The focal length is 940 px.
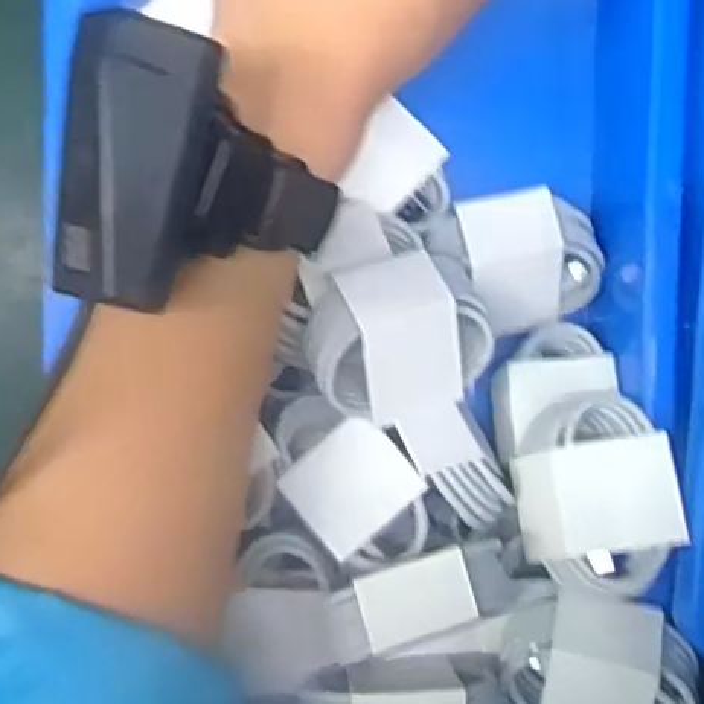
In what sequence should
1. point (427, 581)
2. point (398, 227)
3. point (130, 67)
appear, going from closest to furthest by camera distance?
point (130, 67) → point (427, 581) → point (398, 227)

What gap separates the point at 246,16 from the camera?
27.4cm

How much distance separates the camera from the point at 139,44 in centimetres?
21.9

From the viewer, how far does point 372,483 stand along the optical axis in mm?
314

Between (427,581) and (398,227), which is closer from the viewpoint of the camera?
(427,581)

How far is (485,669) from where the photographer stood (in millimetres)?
315

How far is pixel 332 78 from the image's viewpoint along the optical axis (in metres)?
0.273

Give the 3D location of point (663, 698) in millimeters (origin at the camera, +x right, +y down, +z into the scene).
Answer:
(102, 113, 307)

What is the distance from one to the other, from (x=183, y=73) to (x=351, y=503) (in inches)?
6.02

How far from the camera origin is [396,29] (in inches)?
10.82

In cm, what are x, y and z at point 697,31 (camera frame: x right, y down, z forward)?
(11.8, -11.0, 31.3)

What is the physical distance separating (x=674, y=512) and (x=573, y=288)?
0.093 meters

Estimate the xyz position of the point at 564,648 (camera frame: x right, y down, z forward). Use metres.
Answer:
(0.070, 0.098, 0.312)

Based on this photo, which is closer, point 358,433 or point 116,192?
point 116,192

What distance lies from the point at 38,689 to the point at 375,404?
5.10 inches

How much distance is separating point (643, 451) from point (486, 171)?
0.385 feet

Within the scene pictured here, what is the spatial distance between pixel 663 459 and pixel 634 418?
0.054 ft

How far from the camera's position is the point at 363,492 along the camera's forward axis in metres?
0.314

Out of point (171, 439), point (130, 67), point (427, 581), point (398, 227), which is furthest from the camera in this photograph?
point (398, 227)

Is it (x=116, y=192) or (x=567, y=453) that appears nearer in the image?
(x=116, y=192)

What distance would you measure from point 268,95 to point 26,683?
0.172 m

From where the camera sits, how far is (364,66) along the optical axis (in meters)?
0.275

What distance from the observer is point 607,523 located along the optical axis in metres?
0.308
